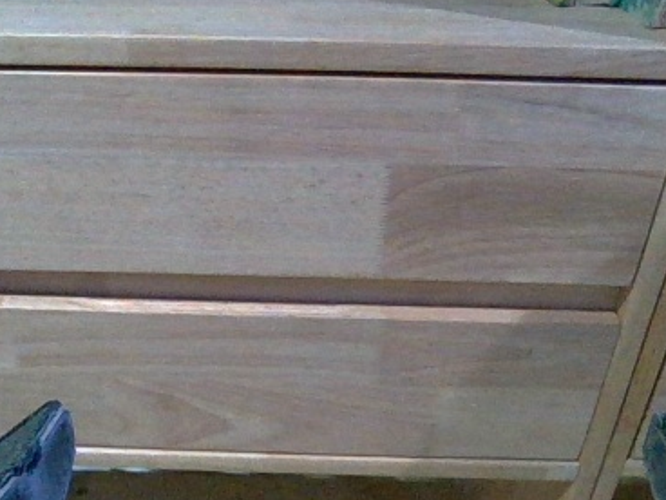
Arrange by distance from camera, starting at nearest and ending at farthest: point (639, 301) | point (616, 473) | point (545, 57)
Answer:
point (545, 57), point (639, 301), point (616, 473)

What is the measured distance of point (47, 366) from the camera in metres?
0.49

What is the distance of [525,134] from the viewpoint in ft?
1.36

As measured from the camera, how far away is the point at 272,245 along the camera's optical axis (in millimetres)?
447

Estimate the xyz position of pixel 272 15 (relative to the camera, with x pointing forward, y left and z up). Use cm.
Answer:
(43.9, 3.7, 14.1)

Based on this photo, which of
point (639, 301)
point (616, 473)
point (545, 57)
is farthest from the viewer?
point (616, 473)

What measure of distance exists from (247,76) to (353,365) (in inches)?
8.22

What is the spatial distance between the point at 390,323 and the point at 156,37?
0.748ft

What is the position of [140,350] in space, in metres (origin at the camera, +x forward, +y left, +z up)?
(0.487, 0.133, -0.069)

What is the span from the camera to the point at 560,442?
0.54 meters

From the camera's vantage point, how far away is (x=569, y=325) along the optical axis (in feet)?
1.58

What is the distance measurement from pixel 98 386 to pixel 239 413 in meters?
0.10

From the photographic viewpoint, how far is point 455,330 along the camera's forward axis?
482 mm

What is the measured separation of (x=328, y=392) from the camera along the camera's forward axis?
1.663ft

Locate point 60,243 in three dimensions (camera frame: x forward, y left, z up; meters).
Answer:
(0.445, 0.172, 0.004)

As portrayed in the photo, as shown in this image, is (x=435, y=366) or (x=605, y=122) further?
(x=435, y=366)

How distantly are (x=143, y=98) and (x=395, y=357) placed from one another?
0.771ft

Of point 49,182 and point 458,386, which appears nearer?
point 49,182

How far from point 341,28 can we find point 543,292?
21.3cm

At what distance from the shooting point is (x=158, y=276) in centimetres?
46.7

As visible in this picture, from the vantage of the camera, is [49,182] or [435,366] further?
[435,366]

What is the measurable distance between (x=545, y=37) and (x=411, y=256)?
0.478 ft

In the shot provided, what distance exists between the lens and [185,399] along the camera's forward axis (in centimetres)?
51.0
